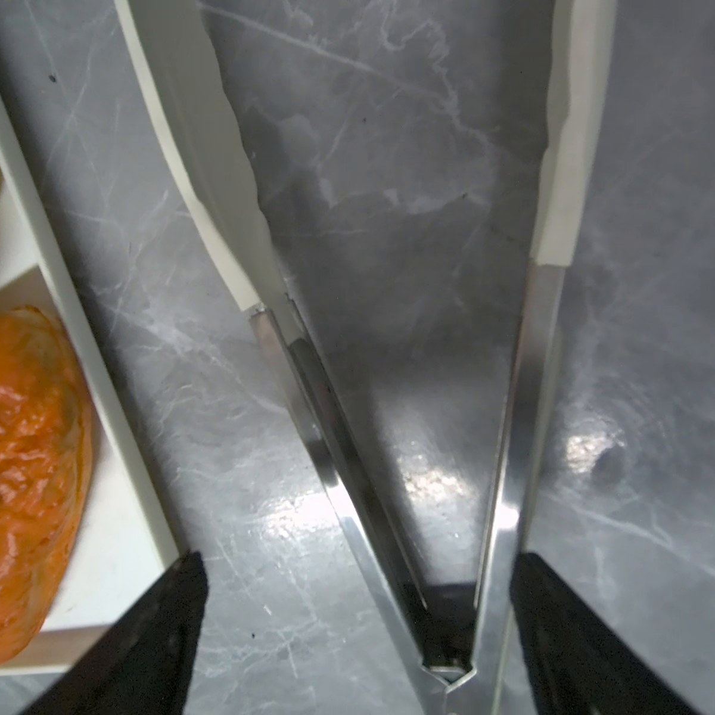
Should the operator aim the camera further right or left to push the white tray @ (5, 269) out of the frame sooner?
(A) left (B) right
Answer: (B) right
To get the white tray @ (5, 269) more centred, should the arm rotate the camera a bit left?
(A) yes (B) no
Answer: (A) yes
